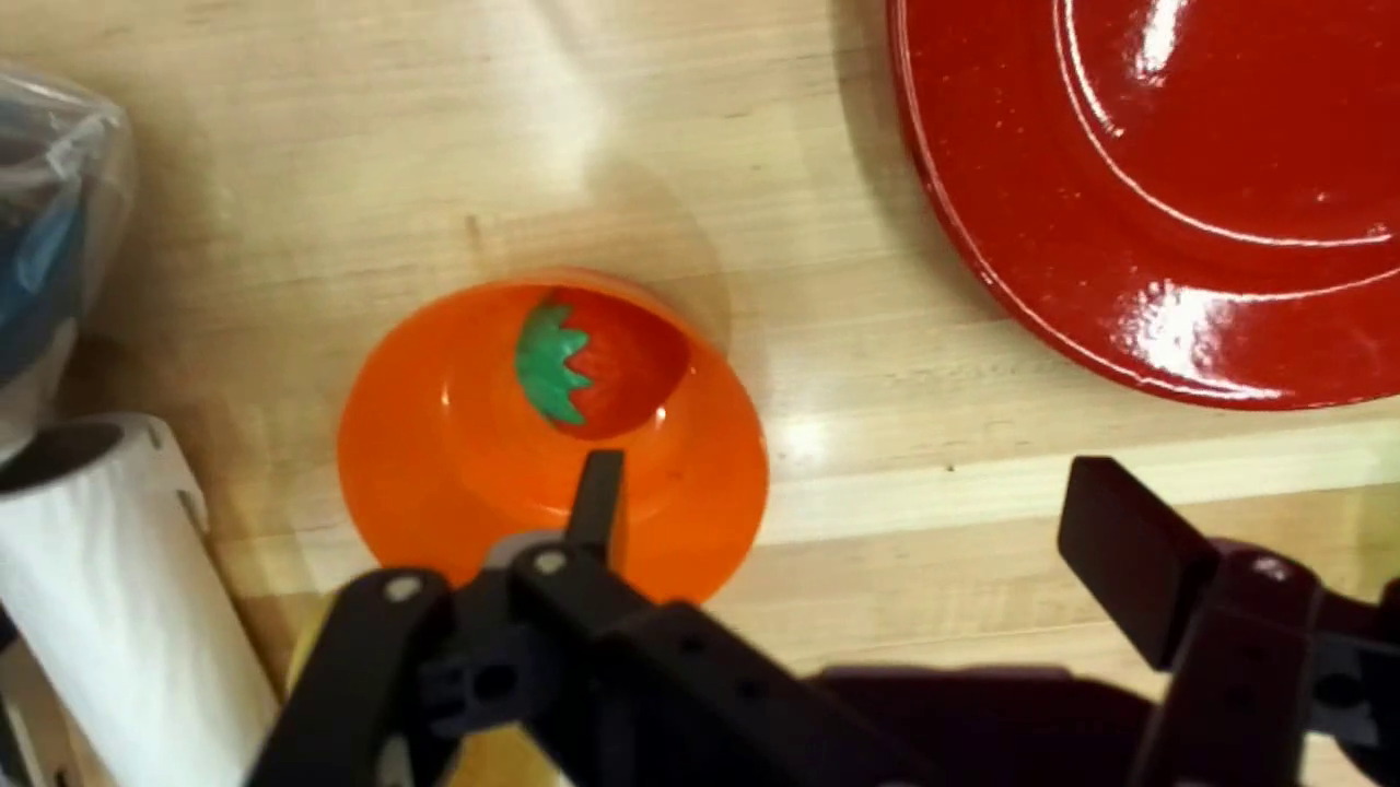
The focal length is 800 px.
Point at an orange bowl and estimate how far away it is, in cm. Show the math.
Pixel: (436, 403)
Endpoints: (342, 409), (767, 448)
Span in pixels = √((767 − 342)² + (448 − 409)²) = 427 px
True span ≈ 12.0 cm
Distance from the camera = focal length × true span / span in pixels = 800 × 12.0 / 427 = 22.5 cm
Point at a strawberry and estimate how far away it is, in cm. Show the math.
Pixel: (616, 366)
Endpoints: (522, 324), (663, 403)
Span in pixels = √((663 − 522)² + (403 − 324)²) = 162 px
True span ≈ 5.0 cm
Distance from the camera = focal length × true span / span in pixels = 800 × 5.0 / 162 = 24.7 cm
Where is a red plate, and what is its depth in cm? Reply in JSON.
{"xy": [986, 247], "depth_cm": 21.6}
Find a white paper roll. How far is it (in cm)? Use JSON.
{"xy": [138, 612], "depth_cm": 24.4}
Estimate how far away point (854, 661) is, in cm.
31.5
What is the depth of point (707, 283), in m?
0.247
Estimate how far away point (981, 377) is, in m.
0.262
